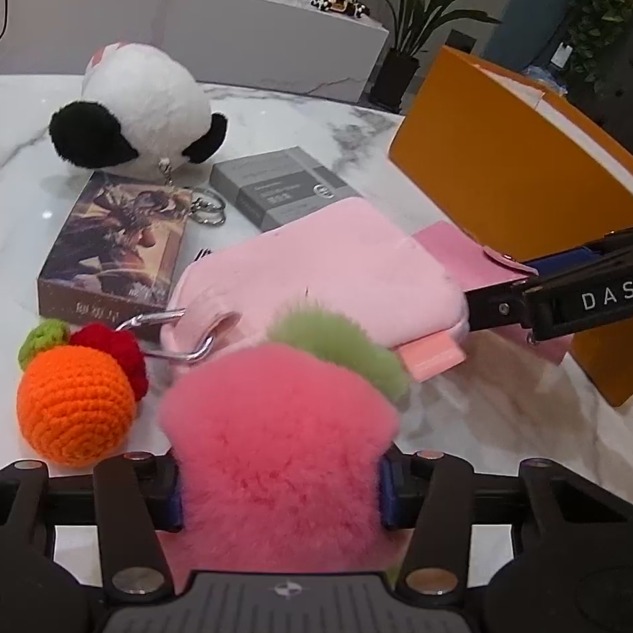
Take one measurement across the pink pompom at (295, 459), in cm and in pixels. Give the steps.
Physical size ≈ 4.9 cm
Edge pixels: (178, 465), (382, 455)
Apparent size = √((382 − 178)² + (465 − 455)²) = 204 px
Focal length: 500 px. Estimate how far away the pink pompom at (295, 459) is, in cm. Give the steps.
Distance = focal length × physical size / apparent size = 500 × 4.9 / 204 = 12.0 cm
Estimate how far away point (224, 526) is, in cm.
10.6
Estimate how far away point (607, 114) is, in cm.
215.8
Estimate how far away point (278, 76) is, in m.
1.474
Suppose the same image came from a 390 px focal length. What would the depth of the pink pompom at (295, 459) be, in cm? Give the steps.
Distance = focal length × physical size / apparent size = 390 × 4.9 / 204 = 9.4 cm
